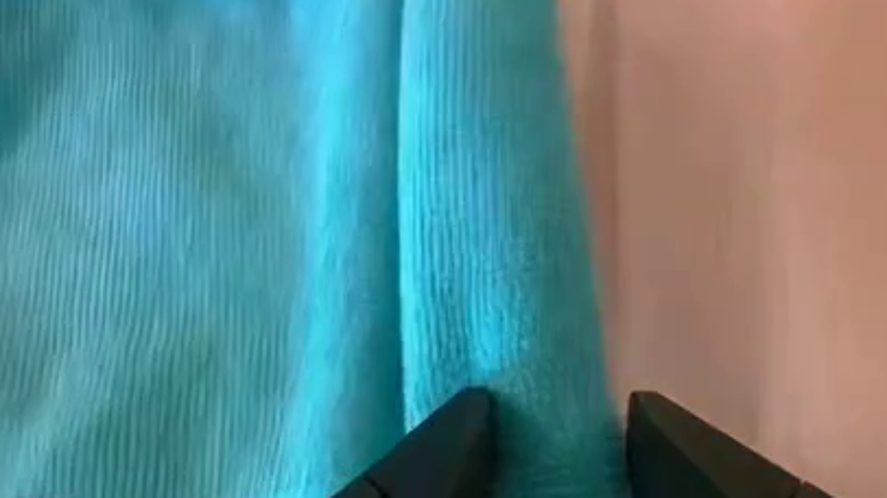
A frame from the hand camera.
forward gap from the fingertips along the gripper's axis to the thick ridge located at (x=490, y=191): 2 centimetres.
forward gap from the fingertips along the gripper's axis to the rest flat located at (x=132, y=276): 4 centimetres.
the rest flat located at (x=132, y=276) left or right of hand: Left.
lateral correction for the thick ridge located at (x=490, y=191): Left.
